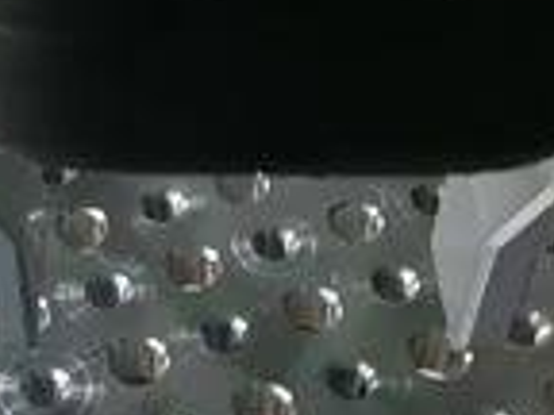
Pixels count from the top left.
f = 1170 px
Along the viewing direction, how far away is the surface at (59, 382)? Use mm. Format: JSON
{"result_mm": 169}
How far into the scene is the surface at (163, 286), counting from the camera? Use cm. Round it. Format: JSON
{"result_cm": 18}
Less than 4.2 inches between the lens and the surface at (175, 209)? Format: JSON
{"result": false}
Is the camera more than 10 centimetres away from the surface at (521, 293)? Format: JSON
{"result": true}
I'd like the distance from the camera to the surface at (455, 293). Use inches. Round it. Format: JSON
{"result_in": 7}
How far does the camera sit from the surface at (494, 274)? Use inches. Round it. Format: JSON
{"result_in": 6}
